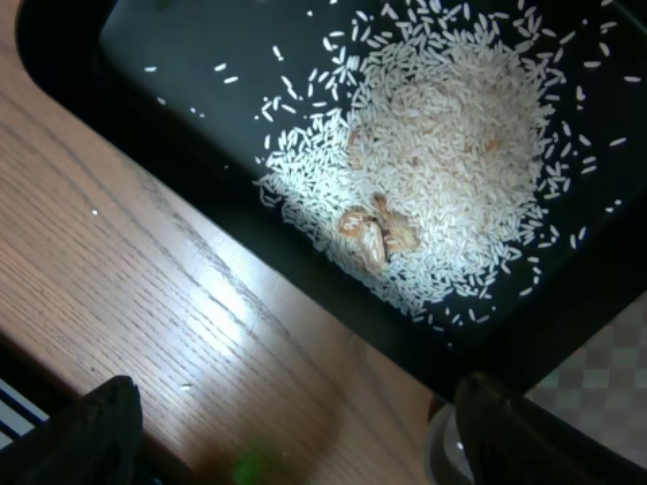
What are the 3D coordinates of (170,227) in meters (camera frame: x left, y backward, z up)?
(0.084, -0.234, 0.008)

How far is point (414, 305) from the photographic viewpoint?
236mm

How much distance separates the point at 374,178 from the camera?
0.707 feet

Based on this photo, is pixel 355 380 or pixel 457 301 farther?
pixel 355 380

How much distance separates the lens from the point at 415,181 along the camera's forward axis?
215 mm

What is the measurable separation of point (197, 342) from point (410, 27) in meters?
0.200

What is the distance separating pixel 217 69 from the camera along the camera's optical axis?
207 mm

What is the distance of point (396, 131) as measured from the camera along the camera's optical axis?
209 mm

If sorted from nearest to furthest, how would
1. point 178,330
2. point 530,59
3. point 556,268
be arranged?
point 530,59, point 556,268, point 178,330

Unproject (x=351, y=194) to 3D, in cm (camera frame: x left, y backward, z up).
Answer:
(-1.3, -21.9, 2.4)

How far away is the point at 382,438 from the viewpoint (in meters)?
0.265

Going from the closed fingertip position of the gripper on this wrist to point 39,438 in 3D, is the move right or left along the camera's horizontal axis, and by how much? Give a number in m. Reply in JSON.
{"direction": "left", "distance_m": 0.035}

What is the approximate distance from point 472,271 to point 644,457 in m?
0.150

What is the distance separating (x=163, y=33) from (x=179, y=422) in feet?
0.738

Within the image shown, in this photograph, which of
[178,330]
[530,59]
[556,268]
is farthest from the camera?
[178,330]

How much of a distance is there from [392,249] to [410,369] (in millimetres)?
59

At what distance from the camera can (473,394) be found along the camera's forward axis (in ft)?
0.298

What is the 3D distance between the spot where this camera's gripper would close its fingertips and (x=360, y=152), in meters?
0.143

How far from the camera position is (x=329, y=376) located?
0.255m

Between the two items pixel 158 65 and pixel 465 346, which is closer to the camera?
pixel 158 65

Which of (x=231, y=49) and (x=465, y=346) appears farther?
(x=465, y=346)

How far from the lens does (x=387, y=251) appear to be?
22.5 cm

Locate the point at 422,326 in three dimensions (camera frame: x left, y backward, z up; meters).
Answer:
(-0.053, -0.239, -0.045)

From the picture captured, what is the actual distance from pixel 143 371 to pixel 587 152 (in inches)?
10.51

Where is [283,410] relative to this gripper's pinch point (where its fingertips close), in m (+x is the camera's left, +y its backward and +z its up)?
(0.017, -0.169, -0.068)

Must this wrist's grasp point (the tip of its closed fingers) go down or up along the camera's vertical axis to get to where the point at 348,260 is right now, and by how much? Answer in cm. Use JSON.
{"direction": "up", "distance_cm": 2.4}

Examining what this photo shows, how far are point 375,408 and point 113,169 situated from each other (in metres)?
0.200
